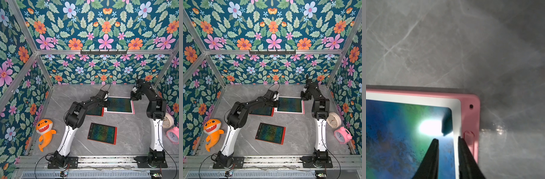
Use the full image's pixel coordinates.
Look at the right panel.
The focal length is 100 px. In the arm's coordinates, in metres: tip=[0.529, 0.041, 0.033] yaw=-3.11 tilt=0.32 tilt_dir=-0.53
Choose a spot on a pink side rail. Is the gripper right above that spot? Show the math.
Pink side rail: pixel (470, 121)
Going straight down, the gripper lands at: (445, 136)
Error right in the picture: about 0.024 m
Error up in the picture: about 0.023 m
Picture right, in the arm's axes = (cos(yaw), sin(yaw)) = (cos(-3.11), sin(-3.11)) = (-1.000, -0.032)
Picture up, in the arm's axes = (-sin(yaw), cos(yaw)) = (0.032, -1.000)
Move = error right * picture right + error up * picture up = 0.024 * (-1.000, -0.032) + 0.023 * (0.032, -1.000) = (-0.023, -0.024) m
New position = tip + move = (0.529, 0.041) + (-0.023, -0.024) = (0.506, 0.017) m
Length of the move = sqrt((-0.023)^2 + (-0.024)^2) = 0.033 m
Lined up (within 0.02 m)? 0.033 >= 0.02, so no
